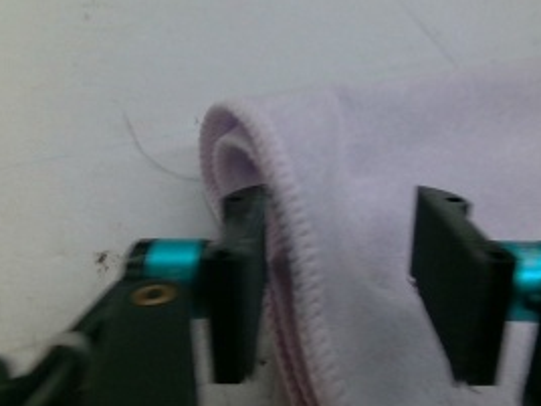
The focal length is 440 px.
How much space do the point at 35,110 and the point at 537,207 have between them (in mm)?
178

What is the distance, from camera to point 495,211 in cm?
14.4

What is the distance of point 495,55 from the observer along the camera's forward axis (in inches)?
8.00

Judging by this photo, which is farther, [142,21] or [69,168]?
[142,21]

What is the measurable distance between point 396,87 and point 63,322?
0.13 m

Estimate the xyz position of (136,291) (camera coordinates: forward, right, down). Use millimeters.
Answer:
(70, -21, 14)

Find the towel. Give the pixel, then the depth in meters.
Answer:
[525, 132], 0.163 meters

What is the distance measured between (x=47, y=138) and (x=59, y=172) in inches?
0.59

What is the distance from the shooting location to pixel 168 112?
15.8 centimetres

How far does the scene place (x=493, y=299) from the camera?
2.76 inches

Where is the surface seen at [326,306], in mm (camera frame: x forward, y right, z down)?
(90, 12, 21)

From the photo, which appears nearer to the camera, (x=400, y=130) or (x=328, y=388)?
(x=328, y=388)

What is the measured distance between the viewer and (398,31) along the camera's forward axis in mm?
204

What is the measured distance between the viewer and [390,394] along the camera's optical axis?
0.09m

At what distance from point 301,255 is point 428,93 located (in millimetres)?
100

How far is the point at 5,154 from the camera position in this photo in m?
0.14

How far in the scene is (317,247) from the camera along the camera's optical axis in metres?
0.09

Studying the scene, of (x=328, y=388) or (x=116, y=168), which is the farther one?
(x=116, y=168)
